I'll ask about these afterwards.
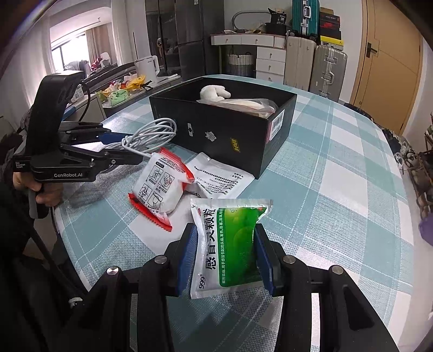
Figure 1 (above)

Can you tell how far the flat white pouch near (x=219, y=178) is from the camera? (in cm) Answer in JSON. {"result_cm": 17.6}
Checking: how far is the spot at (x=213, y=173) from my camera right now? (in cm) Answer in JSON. {"result_cm": 18.2}
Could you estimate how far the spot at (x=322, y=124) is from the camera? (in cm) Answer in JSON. {"result_cm": 28.1}
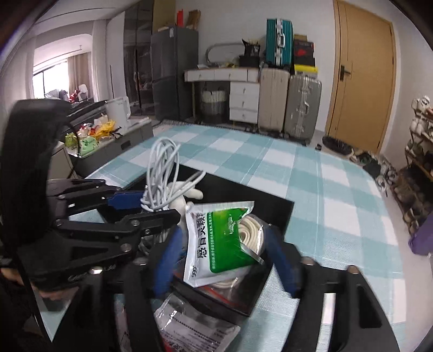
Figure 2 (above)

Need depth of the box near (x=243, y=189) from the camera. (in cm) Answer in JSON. {"result_cm": 17.4}
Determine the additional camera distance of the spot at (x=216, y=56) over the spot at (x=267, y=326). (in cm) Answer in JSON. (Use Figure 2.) {"result_cm": 161.1}
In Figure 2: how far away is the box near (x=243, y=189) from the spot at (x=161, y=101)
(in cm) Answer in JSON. {"result_cm": 247.0}
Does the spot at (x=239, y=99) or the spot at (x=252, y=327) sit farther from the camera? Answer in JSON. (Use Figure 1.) {"result": "spot at (x=239, y=99)"}
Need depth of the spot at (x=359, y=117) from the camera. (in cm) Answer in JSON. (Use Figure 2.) {"result_cm": 147.4}
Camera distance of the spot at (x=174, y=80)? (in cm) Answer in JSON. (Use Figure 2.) {"result_cm": 179.2}
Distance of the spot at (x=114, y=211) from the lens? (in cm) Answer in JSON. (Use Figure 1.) {"result_cm": 15.6}
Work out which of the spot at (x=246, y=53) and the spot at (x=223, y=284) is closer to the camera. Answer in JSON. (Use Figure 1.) {"result": "spot at (x=223, y=284)"}
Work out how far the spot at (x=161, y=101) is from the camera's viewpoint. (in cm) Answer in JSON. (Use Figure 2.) {"result_cm": 208.1}
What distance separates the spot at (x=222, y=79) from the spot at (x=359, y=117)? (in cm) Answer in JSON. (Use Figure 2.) {"result_cm": 180.4}
